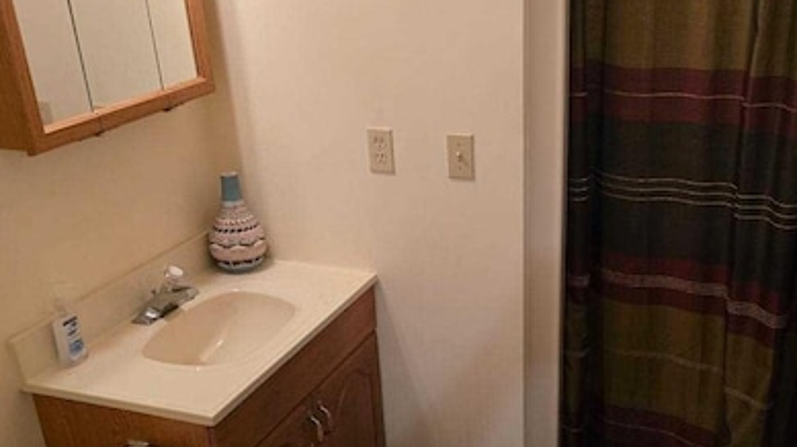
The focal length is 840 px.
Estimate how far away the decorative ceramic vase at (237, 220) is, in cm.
220.3
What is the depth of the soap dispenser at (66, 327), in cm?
176.8
